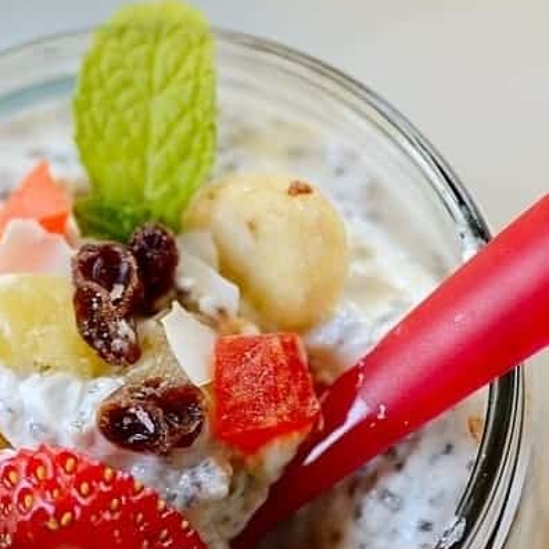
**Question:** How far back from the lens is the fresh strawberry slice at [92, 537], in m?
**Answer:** The camera is 0.281 meters from the fresh strawberry slice at [92, 537].

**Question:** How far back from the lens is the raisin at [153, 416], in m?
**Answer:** The camera is 0.285 meters from the raisin at [153, 416].

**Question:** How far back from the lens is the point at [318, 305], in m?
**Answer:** The camera is 0.307 meters from the point at [318, 305].

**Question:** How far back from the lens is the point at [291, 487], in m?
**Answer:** The camera is 0.299 meters from the point at [291, 487].

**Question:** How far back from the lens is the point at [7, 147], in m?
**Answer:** The camera is 0.345 meters from the point at [7, 147].

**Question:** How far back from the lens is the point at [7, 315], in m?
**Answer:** The camera is 0.302 meters from the point at [7, 315].

